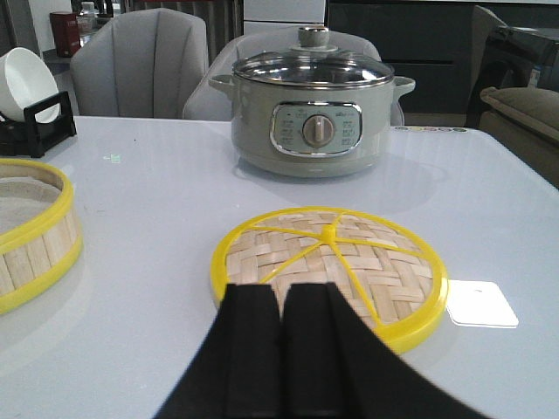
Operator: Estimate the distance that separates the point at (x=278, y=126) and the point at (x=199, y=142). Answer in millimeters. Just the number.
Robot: 250
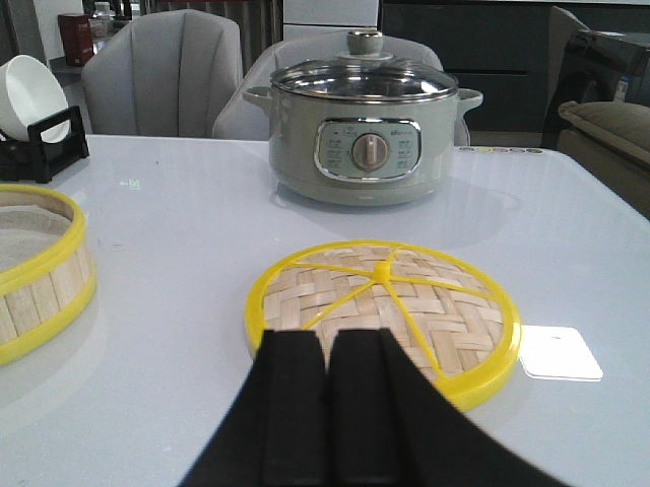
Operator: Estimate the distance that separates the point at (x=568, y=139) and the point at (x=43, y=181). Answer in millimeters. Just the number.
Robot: 1556
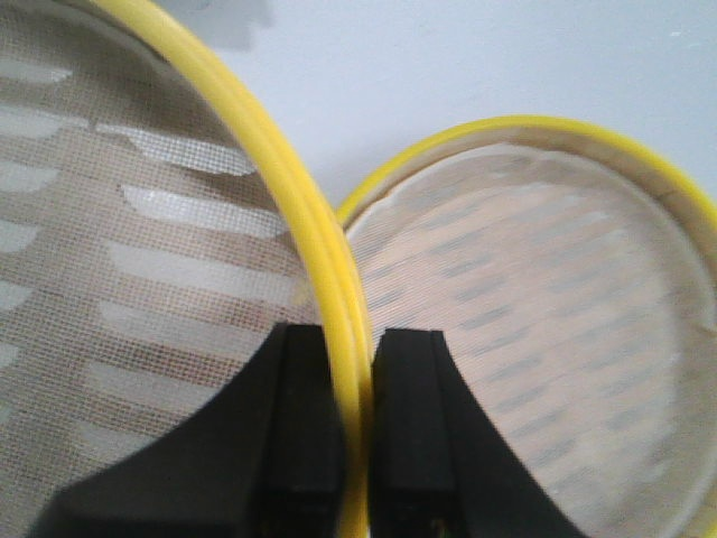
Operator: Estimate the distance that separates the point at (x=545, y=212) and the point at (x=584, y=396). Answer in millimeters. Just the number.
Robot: 93
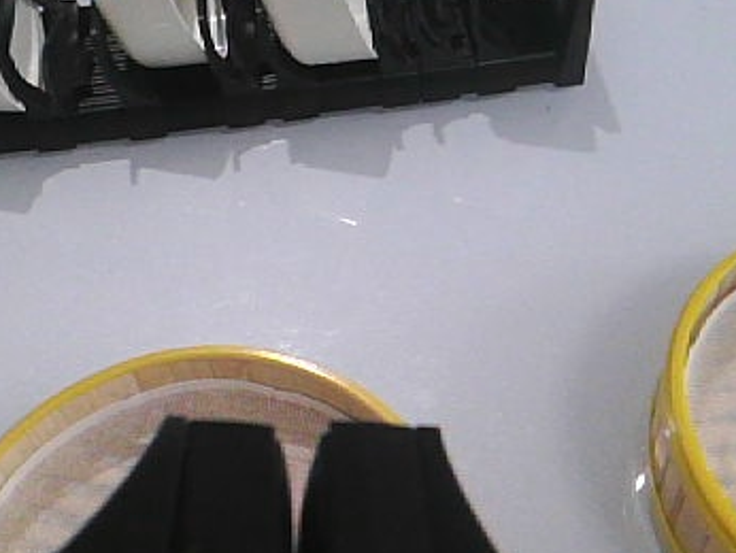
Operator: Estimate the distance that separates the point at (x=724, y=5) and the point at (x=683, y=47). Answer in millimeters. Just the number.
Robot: 48
